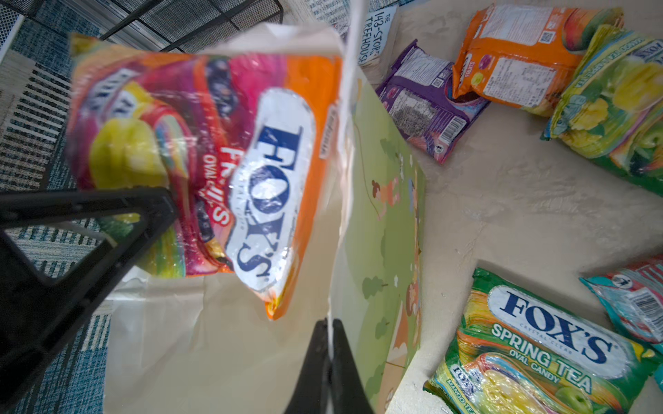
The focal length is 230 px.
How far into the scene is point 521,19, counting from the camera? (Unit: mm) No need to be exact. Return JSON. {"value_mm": 279}
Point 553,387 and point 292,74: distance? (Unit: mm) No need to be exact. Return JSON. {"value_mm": 309}
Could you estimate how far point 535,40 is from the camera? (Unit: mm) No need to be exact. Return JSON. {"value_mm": 272}
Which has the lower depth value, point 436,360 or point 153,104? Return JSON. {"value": "point 153,104"}
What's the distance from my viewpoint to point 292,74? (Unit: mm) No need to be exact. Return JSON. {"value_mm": 102}
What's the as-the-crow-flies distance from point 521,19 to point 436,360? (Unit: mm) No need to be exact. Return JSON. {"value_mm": 394}
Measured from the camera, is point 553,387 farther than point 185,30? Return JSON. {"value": false}
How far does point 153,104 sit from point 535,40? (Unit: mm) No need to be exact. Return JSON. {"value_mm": 387}
